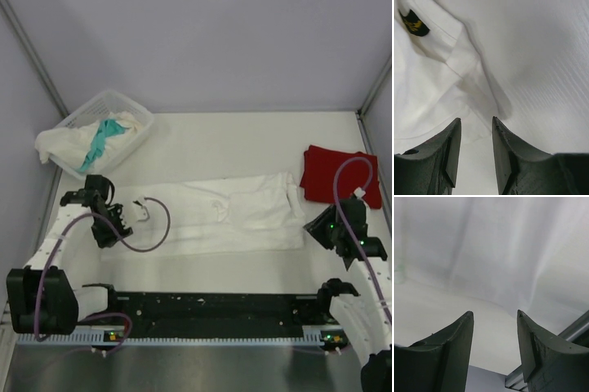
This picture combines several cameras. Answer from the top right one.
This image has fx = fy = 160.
1. Along the tool's pointing axis, how far past the tip is the black-and-yellow neck label at 413,24?
1. 3.3 cm 2. 6.2 cm 3. 1.7 cm 4. 11.6 cm
4
2. Left or right: which way must the jaws travel to line up with the black-and-yellow neck label at 413,24?
1. left 2. right
1
